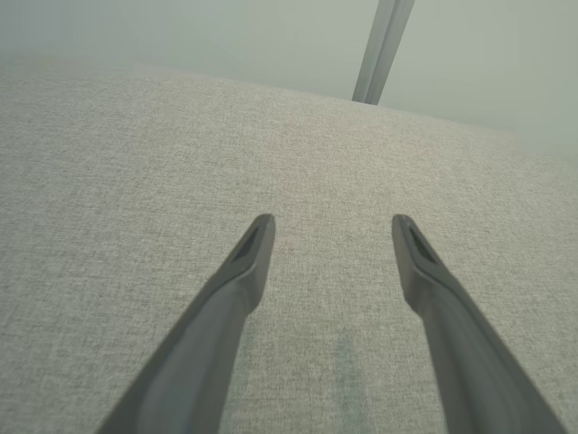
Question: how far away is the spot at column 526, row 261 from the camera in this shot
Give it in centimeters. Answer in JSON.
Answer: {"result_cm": 18.9}

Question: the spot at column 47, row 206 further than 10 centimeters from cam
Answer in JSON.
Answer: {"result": true}

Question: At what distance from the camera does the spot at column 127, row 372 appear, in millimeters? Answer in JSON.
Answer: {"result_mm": 126}

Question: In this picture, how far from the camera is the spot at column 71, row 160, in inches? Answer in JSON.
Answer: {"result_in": 8.0}

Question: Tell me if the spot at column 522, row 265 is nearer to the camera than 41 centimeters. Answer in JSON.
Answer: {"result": true}

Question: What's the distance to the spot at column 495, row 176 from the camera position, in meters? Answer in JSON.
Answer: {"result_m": 0.264}

